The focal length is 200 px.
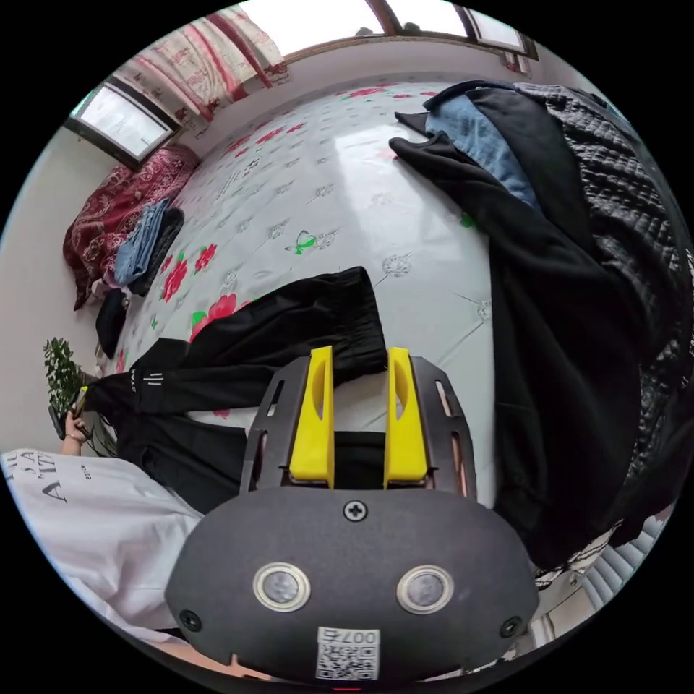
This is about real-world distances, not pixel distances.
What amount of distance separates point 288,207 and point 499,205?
1.238 ft

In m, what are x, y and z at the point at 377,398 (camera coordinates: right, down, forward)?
(0.031, 0.049, 0.218)

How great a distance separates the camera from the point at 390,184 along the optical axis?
282mm

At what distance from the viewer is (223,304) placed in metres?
0.34

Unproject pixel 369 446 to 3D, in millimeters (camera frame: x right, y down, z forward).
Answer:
(21, 90, 186)

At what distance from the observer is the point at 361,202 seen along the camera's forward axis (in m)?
0.29

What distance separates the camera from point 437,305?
0.718 feet

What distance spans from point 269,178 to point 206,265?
0.983 feet

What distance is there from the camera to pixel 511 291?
16.8 cm

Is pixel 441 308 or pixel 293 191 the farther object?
pixel 293 191

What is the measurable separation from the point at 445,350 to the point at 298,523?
0.21 meters

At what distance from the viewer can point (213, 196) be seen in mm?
542

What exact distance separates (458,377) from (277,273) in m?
0.30

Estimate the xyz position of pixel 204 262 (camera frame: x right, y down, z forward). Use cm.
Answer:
(-36.6, -23.2, 41.2)

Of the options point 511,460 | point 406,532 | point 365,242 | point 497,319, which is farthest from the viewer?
point 365,242

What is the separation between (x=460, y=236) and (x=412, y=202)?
0.330 feet

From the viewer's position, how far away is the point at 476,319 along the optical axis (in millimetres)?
202

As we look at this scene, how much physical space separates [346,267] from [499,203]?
0.21 meters

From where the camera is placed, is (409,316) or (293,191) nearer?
(409,316)

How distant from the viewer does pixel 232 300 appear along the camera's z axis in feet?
1.08

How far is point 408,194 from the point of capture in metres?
0.27

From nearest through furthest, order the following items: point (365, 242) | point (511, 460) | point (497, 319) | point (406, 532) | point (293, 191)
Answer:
1. point (406, 532)
2. point (511, 460)
3. point (497, 319)
4. point (365, 242)
5. point (293, 191)

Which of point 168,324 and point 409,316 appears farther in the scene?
point 168,324
